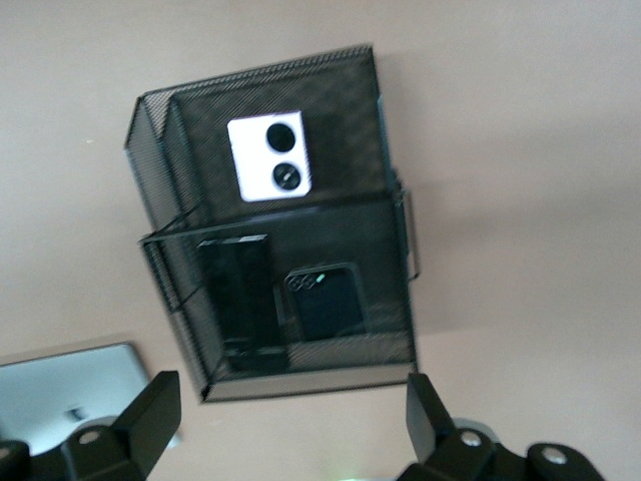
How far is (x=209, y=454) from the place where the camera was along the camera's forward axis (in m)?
0.677

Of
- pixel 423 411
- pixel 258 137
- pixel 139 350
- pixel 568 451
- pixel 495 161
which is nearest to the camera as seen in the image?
pixel 568 451

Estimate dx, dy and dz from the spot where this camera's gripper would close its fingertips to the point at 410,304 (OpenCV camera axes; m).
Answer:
(0.098, 0.002, 0.224)

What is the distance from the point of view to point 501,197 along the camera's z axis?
479mm

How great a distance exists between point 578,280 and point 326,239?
33.8 centimetres

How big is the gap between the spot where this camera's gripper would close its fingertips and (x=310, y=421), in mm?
521

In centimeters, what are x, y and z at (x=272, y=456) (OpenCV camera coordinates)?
(-8.7, 37.0, 66.5)

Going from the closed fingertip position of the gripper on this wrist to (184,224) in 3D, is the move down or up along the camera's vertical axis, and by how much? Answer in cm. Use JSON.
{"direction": "up", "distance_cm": 8.0}

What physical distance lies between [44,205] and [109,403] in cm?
34.2

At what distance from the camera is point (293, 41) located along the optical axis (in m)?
0.439

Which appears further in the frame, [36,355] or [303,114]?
[36,355]

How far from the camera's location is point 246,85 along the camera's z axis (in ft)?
1.492

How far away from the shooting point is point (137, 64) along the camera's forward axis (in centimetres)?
46.1

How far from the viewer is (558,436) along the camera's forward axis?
60.2cm

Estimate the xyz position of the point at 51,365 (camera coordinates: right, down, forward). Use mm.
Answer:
(-444, 201, 627)

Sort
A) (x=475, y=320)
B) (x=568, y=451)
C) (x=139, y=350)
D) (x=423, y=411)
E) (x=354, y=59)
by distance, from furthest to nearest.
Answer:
(x=139, y=350) → (x=475, y=320) → (x=354, y=59) → (x=423, y=411) → (x=568, y=451)

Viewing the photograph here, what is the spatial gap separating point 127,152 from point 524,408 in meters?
0.639

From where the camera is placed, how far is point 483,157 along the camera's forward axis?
465 millimetres

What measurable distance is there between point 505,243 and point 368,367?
0.240 meters

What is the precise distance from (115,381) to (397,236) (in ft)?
1.762

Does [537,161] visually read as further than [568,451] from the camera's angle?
Yes

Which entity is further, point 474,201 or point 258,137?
point 474,201

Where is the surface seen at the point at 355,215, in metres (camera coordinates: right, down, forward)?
(0.041, -0.033, 0.497)

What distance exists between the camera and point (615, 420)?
0.582m

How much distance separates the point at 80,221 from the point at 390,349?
1.487 feet

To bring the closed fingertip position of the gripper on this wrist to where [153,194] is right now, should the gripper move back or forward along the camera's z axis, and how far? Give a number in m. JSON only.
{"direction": "forward", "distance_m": 0.234}

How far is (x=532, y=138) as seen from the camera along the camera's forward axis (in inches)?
17.81
